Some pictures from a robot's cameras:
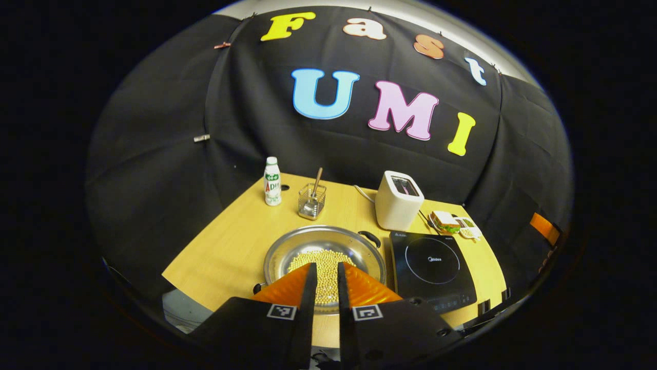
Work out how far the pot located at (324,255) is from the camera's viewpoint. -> 41cm
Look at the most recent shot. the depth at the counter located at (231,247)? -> 39cm
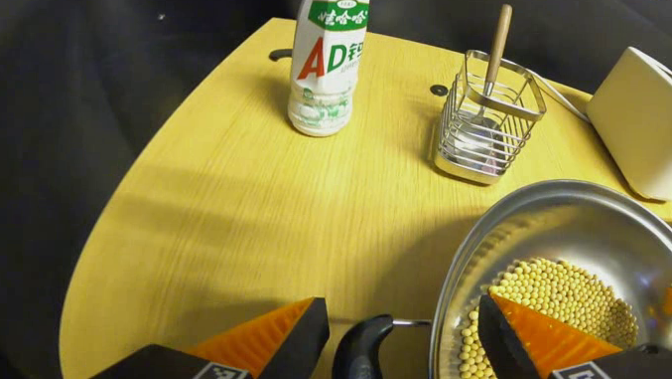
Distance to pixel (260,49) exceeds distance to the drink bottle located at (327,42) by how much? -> 19cm
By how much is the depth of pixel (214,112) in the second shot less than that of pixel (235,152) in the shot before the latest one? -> 52cm
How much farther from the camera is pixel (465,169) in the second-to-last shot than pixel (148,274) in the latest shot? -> 60cm
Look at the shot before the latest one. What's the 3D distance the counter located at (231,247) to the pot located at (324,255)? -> 27cm
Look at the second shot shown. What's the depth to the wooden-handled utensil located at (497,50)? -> 26cm
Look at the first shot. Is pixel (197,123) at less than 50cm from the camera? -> no
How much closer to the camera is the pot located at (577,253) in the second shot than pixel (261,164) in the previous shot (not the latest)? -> 65cm
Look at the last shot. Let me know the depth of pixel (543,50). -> 49cm
